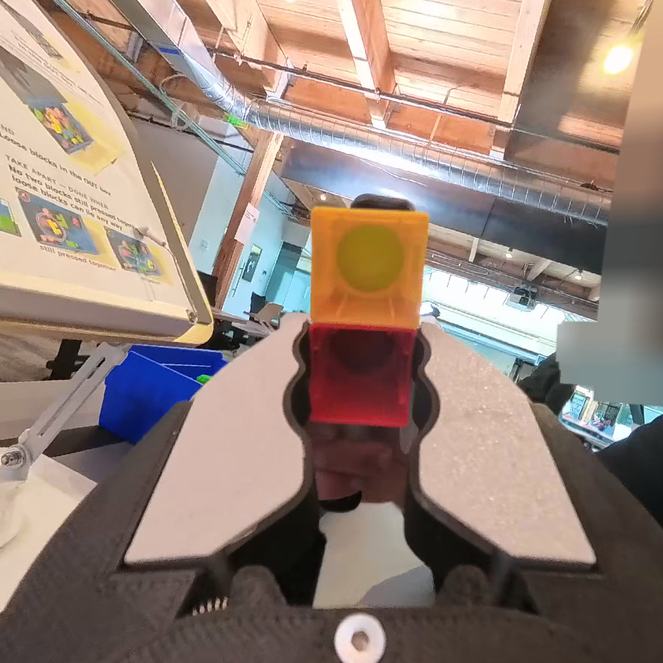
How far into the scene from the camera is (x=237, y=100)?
172.06 inches

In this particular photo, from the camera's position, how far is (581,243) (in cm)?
397.2

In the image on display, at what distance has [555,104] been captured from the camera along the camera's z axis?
3548 millimetres

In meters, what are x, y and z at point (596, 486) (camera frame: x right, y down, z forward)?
(0.048, 0.029, 0.067)

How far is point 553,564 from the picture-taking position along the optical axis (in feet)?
0.183

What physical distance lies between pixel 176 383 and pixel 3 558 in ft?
0.692

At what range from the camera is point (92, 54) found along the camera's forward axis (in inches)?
215.45

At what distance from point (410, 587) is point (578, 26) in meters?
3.751

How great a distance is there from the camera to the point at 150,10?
3320mm

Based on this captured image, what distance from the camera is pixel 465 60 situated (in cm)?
356.6

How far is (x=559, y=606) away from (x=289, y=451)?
0.051 meters

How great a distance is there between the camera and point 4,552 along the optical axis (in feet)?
0.871

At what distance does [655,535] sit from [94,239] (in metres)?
0.343

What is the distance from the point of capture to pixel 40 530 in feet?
0.959

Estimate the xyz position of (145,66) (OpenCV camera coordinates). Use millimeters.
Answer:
(-2124, -3041, 5246)

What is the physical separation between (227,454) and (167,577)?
0.93 inches

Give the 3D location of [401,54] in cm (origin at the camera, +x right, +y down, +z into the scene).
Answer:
(68.2, -245.7, 383.2)
